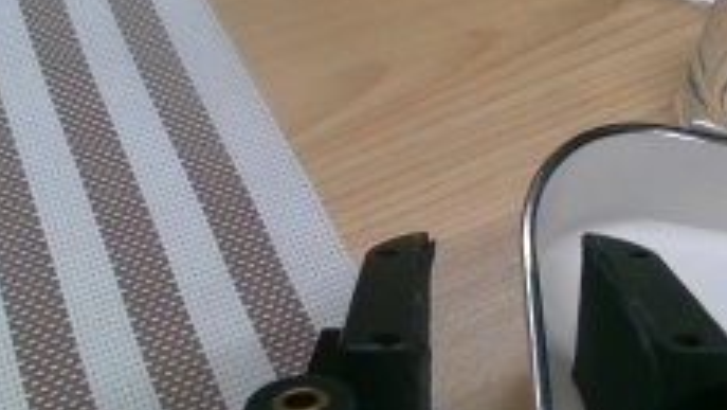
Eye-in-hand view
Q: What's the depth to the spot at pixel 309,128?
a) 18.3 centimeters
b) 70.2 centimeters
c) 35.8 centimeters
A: a)
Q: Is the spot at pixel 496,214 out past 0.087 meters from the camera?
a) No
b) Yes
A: b)
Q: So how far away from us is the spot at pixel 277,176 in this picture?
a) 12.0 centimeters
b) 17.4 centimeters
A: b)
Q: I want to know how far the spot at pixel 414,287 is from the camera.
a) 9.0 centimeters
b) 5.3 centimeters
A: a)
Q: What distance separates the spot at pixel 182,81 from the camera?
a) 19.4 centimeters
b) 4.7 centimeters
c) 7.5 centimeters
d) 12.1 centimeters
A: a)
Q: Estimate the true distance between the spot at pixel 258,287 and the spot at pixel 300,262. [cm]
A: 1.1 centimeters
